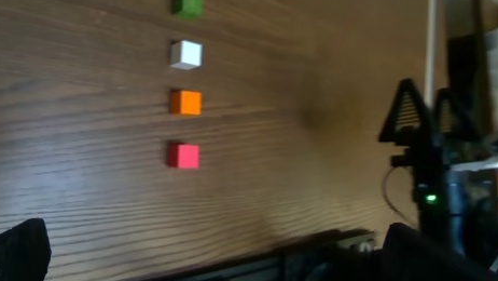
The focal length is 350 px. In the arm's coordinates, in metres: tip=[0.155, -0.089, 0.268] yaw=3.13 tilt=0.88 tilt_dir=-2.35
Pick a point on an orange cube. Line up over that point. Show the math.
Orange cube: pixel (187, 99)
Spot straight below the gripper: (29, 178)
Gap right in the image: about 0.156 m
Gap up in the image: about 0.087 m
Image right, in the arm's axes = (cos(yaw), sin(yaw)) = (cos(3.13), sin(3.13)) = (-1.000, 0.012)
Image up, in the arm's axes = (-sin(yaw), cos(yaw)) = (-0.012, -1.000)
Move = gap right * image right + gap up * image up = 0.156 * (-1.000, 0.012) + 0.087 * (-0.012, -1.000) = (-0.157, -0.085) m
New position = tip + move = (0.155, -0.089) + (-0.157, -0.085) = (-0.002, -0.174) m
Length of the move = sqrt((-0.157)^2 + (-0.085)^2) = 0.179 m
Already lined up (within 0.02 m)? 0.179 >= 0.02, so no
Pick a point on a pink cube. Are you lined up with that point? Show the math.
Pink cube: pixel (183, 151)
Spot straight below the gripper: (29, 178)
Gap right in the image: about 0.155 m
Gap up in the image: about 0.028 m
Image right, in the arm's axes = (cos(yaw), sin(yaw)) = (cos(3.13), sin(3.13)) = (-1.000, 0.012)
Image up, in the arm's axes = (-sin(yaw), cos(yaw)) = (-0.012, -1.000)
Move = gap right * image right + gap up * image up = 0.155 * (-1.000, 0.012) + 0.028 * (-0.012, -1.000) = (-0.155, -0.026) m
New position = tip + move = (0.155, -0.089) + (-0.155, -0.026) = (0.000, -0.115) m
Length of the move = sqrt((-0.155)^2 + (-0.026)^2) = 0.157 m
Lined up (within 0.02 m)? 0.157 >= 0.02, so no
